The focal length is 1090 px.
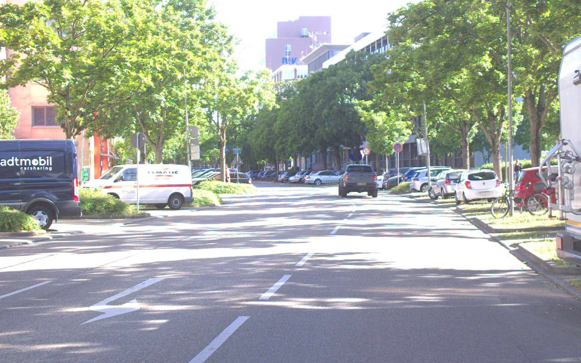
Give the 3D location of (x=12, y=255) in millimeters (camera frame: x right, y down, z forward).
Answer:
(-5464, 1453, 21383)

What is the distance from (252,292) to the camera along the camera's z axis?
13.5 meters

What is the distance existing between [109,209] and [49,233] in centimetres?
1065

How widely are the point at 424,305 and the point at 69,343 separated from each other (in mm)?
4444

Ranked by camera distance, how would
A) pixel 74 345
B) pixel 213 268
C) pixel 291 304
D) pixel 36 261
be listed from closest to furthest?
pixel 74 345
pixel 291 304
pixel 213 268
pixel 36 261

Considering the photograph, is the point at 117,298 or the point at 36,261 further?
the point at 36,261

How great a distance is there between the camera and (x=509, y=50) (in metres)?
38.2

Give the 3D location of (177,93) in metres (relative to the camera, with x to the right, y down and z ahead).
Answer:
(-5.22, -4.05, 50.38)

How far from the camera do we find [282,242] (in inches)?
915

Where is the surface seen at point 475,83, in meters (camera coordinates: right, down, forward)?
(7.31, -3.85, 43.06)

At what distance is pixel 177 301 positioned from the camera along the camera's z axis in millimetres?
12866

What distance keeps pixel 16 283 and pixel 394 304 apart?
20.7 ft

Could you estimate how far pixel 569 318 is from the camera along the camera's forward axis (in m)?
11.3

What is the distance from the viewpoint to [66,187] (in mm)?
29202

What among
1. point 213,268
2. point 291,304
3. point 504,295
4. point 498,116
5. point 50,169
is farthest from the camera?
point 498,116

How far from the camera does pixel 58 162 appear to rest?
95.7 feet

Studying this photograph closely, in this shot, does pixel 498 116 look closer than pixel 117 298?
No

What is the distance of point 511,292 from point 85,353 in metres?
6.52

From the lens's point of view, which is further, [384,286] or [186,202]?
[186,202]

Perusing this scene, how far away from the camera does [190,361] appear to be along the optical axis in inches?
338

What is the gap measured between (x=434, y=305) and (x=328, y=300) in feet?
4.09

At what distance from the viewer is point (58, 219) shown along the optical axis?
2919 centimetres

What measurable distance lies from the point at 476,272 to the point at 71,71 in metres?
21.5
